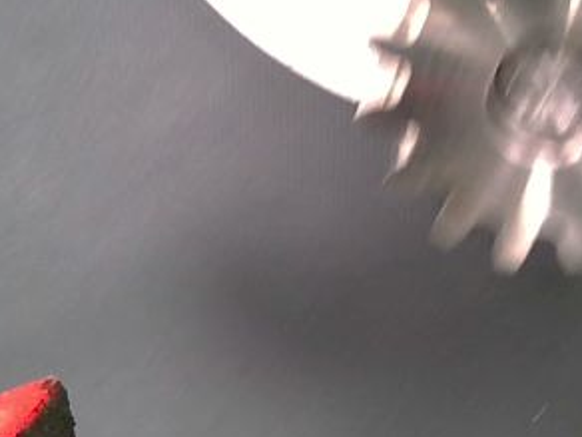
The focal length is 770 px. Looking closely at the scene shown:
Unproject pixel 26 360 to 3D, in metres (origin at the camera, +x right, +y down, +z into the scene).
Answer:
(-0.058, 0.032, 0.179)

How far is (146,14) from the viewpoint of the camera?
0.137 meters

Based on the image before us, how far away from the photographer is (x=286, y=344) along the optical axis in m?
0.164

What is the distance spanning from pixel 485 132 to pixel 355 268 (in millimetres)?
57

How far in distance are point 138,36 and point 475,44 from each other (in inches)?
2.62

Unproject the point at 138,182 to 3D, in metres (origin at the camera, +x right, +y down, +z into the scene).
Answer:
(-0.029, -0.007, 0.153)

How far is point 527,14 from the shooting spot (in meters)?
0.095

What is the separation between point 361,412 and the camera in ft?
0.555

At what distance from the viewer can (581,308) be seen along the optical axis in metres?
0.148

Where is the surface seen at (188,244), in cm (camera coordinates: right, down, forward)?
(-2.0, 0.5, 15.8)

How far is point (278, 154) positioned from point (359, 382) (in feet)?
0.179

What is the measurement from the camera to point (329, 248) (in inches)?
5.99

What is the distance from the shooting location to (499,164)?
104mm

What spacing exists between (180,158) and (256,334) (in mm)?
41

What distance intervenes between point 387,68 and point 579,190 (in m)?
0.032

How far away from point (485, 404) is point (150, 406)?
75 mm

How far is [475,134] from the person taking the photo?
10.3 cm

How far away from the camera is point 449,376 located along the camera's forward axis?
161 mm
